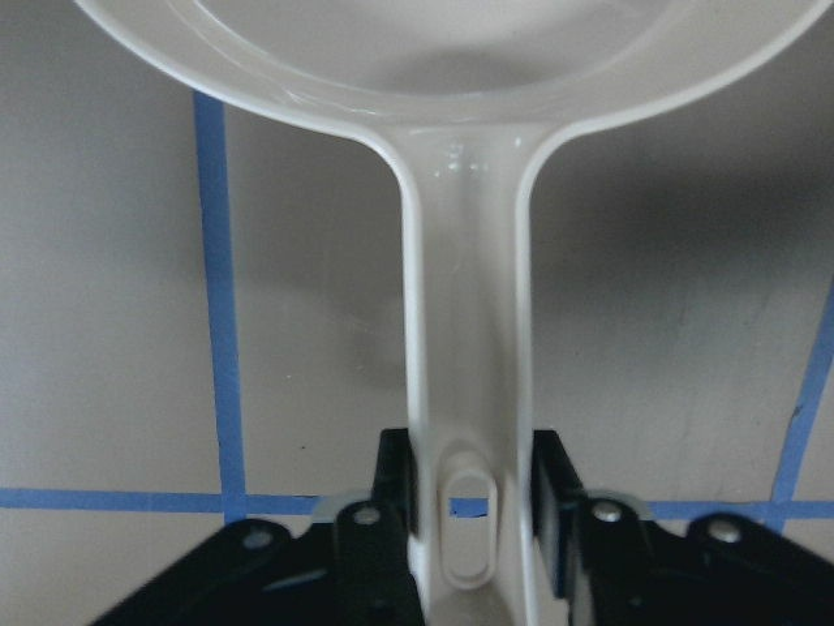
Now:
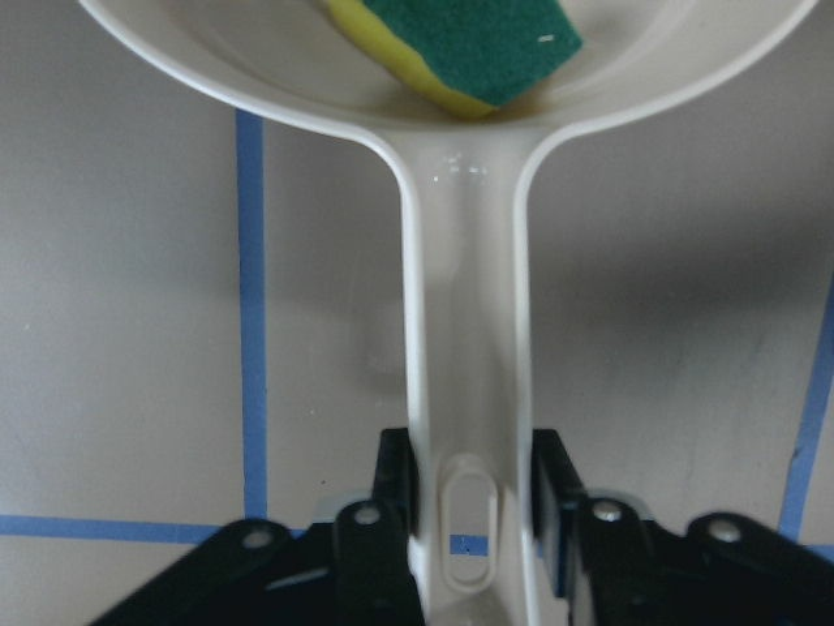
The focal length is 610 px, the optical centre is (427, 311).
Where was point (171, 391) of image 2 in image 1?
[134, 357]
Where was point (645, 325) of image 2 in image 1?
[646, 280]
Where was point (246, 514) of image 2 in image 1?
[223, 482]
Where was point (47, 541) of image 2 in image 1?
[12, 513]
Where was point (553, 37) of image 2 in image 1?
out of view
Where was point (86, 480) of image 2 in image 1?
[49, 450]
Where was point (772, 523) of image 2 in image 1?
[767, 481]
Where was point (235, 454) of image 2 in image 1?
[207, 421]
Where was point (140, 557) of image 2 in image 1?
[112, 526]
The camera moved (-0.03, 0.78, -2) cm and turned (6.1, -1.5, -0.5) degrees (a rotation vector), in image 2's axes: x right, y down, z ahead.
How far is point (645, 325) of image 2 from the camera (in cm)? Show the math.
Match in image 1: (646, 280)
Lens distortion: small
With the camera's turn undone = (646, 280) rotated by (-6.1, 1.5, 0.5) degrees = (664, 347)
Shift in y = 347 - 325 = 22 px
Pixels from centre = 347 - 311 = 36 px
Depth = (focal length · move down - pixels from centre · move ahead) / shift = (610 · 0.78 - 36 · (-2)) / 22 = (475.8 - (-72)) / 22 = 547.8 / 22 = 24.9 cm
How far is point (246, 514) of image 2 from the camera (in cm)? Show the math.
Match in image 1: (223, 482)
Lens distortion: small
With the camera's turn undone = (223, 482) rotated by (-6.1, 1.5, 0.5) degrees = (232, 551)
Shift in y = 551 - 514 = 37 px
Pixels from centre = 551 - 311 = 240 px
Depth = (focal length · move down - pixels from centre · move ahead) / shift = (610 · 0.78 - 240 · (-2)) / 37 = (475.8 - (-480)) / 37 = 955.8 / 37 = 25.8 cm
